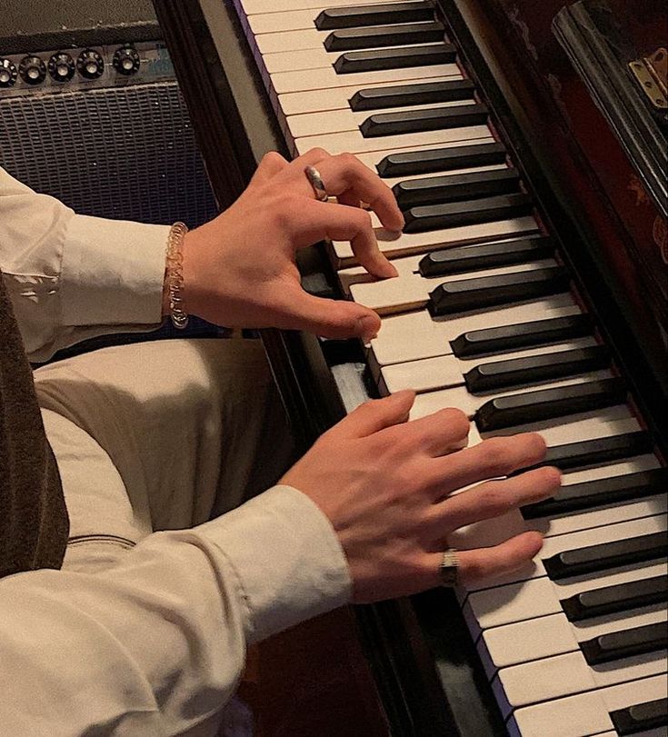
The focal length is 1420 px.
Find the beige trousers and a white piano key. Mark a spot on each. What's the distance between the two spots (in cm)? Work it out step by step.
Beige trousers: pixel (160, 438), depth ≈ 103.6 cm
White piano key: pixel (457, 368), depth ≈ 89.1 cm
Offset in the image plane ≈ 21.1 cm
Depth offset = 103.6 - 89.1 = 14.5 cm
Distance = sqrt(offset in the image plane^2 + depth offset^2) = sqrt(21.1^2 + 14.5^2) = 25.6 cm
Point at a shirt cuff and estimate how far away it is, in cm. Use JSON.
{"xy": [282, 560], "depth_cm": 82.3}
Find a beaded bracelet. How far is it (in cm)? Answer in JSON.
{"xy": [175, 275], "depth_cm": 97.9}
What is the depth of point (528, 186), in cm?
97.2
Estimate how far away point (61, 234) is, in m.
0.983
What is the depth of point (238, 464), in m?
1.078
